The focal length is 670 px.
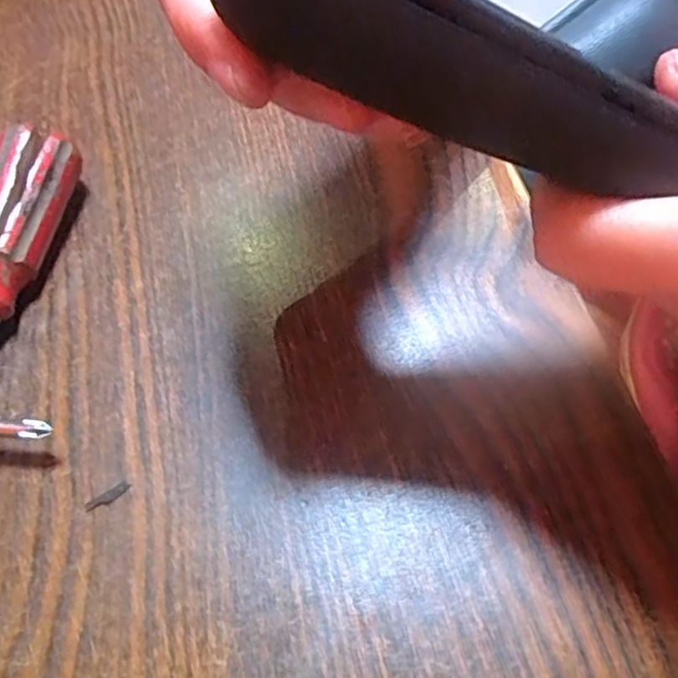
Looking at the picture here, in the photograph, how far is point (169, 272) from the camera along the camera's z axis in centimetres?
21.6

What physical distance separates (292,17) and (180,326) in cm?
12.1

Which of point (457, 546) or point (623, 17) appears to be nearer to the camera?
point (457, 546)

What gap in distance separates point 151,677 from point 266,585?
0.034 metres

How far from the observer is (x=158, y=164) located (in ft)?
0.783

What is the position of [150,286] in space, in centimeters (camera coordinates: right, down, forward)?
(-6.0, -1.7, 21.4)

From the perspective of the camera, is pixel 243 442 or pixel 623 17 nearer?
pixel 243 442

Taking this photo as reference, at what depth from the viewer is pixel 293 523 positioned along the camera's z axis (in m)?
0.176

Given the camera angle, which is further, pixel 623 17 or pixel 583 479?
pixel 623 17

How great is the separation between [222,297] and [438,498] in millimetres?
91

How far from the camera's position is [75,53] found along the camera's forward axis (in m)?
0.268

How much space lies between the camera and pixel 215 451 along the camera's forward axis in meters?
0.186

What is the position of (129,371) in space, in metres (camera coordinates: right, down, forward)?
(-0.063, 0.010, 0.199)

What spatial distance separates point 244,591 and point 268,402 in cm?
5.2

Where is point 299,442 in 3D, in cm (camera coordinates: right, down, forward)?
(-1.1, 2.9, 18.7)

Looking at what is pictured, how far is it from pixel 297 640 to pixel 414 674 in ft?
0.095

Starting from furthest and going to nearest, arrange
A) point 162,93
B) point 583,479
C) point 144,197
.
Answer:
point 162,93 → point 144,197 → point 583,479

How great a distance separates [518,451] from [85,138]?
187mm

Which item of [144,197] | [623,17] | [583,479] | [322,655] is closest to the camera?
[322,655]

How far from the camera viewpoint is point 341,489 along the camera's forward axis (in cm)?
18.0

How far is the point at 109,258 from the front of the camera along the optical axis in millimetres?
220

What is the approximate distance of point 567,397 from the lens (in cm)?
19.2

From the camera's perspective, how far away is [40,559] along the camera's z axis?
173mm
